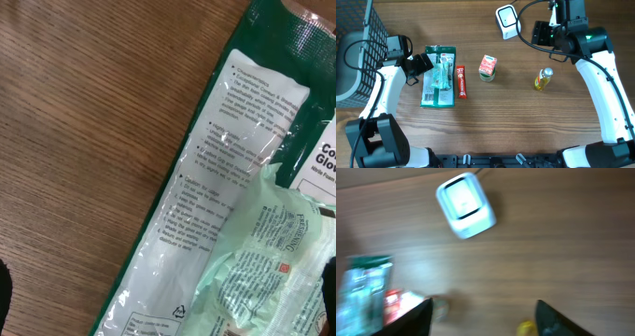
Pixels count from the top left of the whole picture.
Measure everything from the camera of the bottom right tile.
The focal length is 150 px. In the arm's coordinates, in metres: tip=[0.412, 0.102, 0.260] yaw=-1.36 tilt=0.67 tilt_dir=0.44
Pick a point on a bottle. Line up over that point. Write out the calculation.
Bottle: at (527, 328)
Where the gripper would land: (504, 291)
Error right in the picture ≈ 0.049 m
Error up in the picture ≈ -0.079 m
Picture right, in the arm's axes = (cos(yaw), sin(yaw)) = (cos(-1.36), sin(-1.36)) = (0.209, -0.978)
Picture up, in the arm's axes = (-sin(yaw), cos(yaw)) = (0.978, 0.209)
Move = error right × picture right + error up × picture up = 0.049 × (0.209, -0.978) + (-0.079) × (0.978, 0.209) = (-0.067, -0.064) m
Target = tip + move = (0.412, 0.102) + (-0.067, -0.064) = (0.345, 0.038) m
Length of the move = √((-0.067)² + (-0.064)²) = 0.093 m
Already lined up (within 0.02 m)? 0.093 ≥ 0.02, so no
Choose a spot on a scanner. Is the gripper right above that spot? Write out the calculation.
Scanner: at (466, 206)
Where the gripper would land: (504, 291)
Error right in the picture ≈ -0.079 m
Error up in the picture ≈ 0.188 m
Picture right, in the arm's axes = (cos(yaw), sin(yaw)) = (cos(-1.36), sin(-1.36)) = (0.209, -0.978)
Picture up, in the arm's axes = (-sin(yaw), cos(yaw)) = (0.978, 0.209)
Move = error right × picture right + error up × picture up = -0.079 × (0.209, -0.978) + 0.188 × (0.978, 0.209) = (0.167, 0.117) m
Target = tip + move = (0.412, 0.102) + (0.167, 0.117) = (0.579, 0.219) m
Length of the move = √(0.167² + 0.117²) = 0.204 m
Lined up (within 0.02 m)? 0.204 ≥ 0.02, so no
